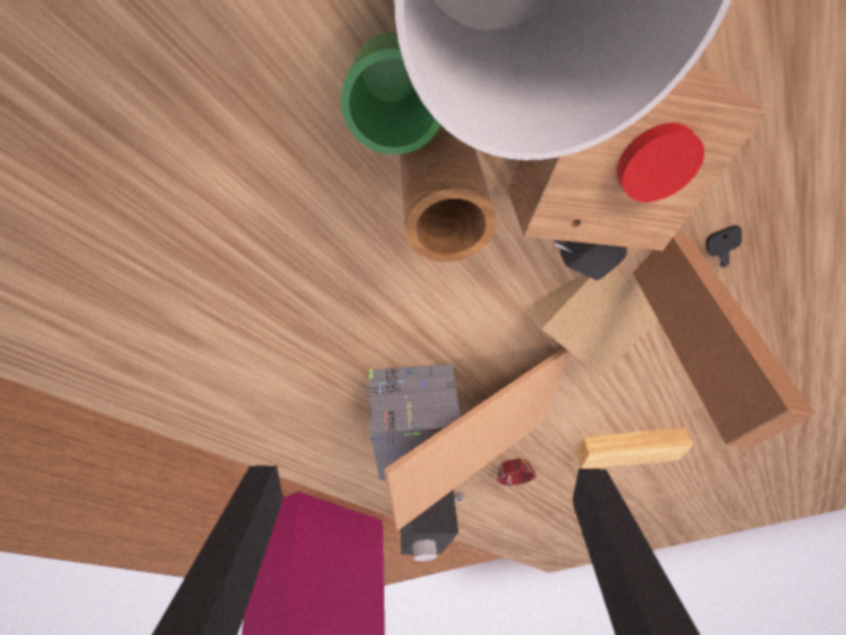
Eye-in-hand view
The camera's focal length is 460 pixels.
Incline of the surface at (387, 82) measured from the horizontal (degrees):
0°
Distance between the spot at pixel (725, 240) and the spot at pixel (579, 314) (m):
0.113 m
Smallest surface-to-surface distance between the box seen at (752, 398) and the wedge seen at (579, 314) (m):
0.007 m
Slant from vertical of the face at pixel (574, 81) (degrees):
5°
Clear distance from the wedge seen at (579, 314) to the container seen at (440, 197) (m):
0.136 m
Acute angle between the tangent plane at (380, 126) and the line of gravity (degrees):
9°
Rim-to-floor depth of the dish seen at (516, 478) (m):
0.014 m
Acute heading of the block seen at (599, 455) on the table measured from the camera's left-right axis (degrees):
2°
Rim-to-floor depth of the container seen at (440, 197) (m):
0.066 m
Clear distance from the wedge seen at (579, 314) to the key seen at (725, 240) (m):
0.057 m
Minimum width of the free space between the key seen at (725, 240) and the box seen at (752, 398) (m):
0.012 m
